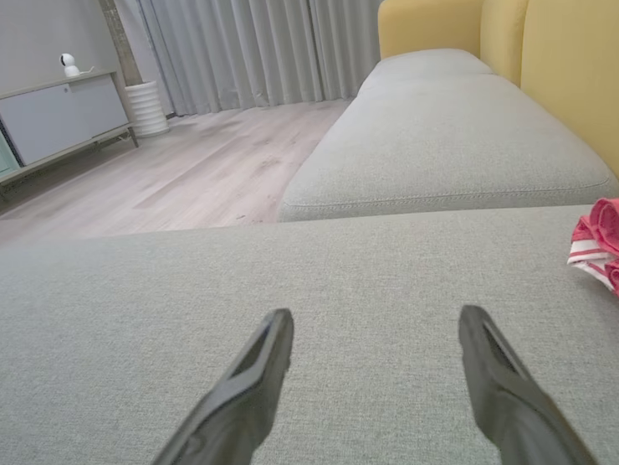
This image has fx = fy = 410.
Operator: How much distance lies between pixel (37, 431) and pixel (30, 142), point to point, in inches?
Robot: 98.0 inches
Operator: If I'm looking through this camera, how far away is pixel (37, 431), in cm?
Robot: 26.5 centimeters
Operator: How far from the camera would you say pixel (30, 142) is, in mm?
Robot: 2350 millimeters
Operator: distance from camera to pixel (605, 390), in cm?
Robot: 19.6 centimeters
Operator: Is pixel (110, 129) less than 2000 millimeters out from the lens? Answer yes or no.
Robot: no
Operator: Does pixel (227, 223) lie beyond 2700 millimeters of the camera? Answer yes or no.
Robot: no
